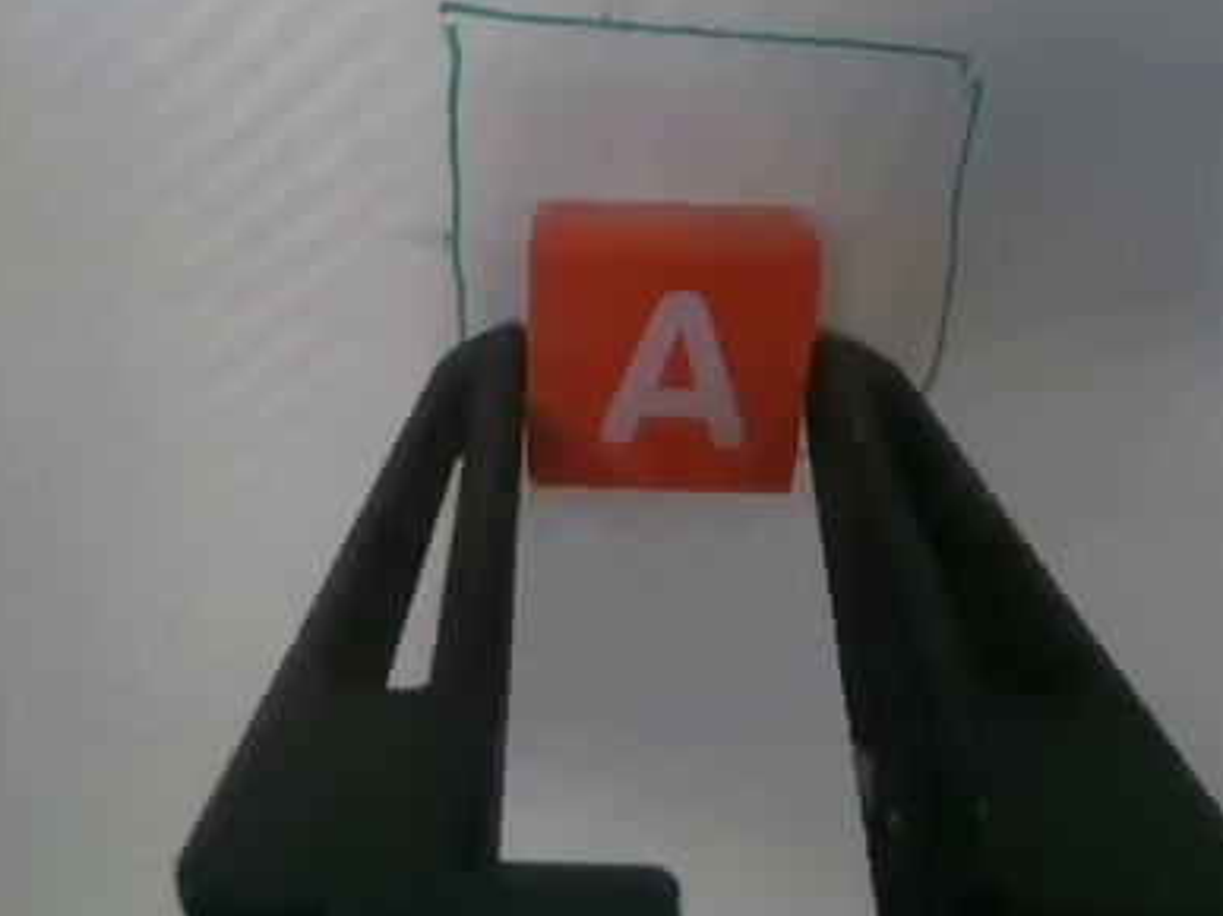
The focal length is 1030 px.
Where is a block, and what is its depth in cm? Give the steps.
Pixel: (674, 289)
Edges: (668, 487), (677, 202)
Size in pixels = √((677 − 668)² + (487 − 202)²) = 285 px
Real size ≈ 3.1 cm
Depth = focal length × real size ÷ size in pixels = 1030 × 3.1 ÷ 285 = 11.2 cm
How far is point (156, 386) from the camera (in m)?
0.128
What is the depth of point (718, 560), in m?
0.137
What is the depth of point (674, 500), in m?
0.133
